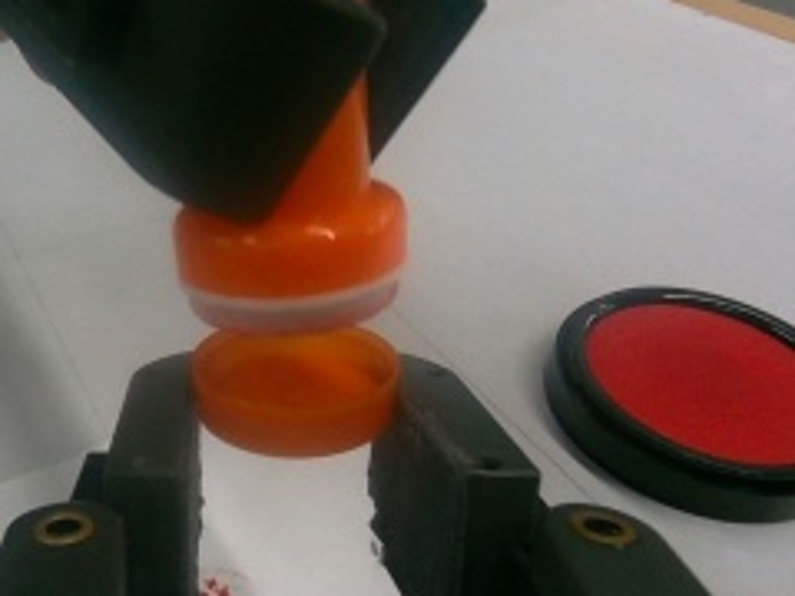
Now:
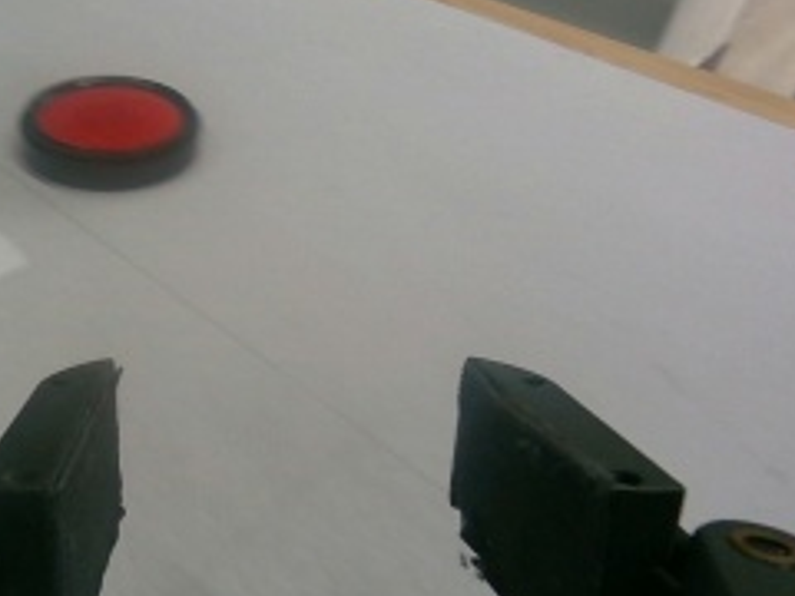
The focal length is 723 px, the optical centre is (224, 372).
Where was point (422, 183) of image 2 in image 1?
out of view
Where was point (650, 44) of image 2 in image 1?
out of view
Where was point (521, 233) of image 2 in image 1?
out of view
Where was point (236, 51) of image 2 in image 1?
out of view
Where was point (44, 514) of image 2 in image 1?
on the gripper
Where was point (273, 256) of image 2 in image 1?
out of view
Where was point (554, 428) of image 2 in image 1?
on the gripper
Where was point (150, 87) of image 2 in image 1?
[752, 320]
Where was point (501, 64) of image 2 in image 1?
out of view
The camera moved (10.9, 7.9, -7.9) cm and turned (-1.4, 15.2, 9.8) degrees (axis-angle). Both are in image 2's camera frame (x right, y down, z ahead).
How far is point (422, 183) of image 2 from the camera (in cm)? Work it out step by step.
Match in image 1: out of view, so can't triangulate
Depth ≈ 27.7 cm
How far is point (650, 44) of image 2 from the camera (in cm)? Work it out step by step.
Match in image 1: out of view, so can't triangulate
Depth ≈ 137.6 cm
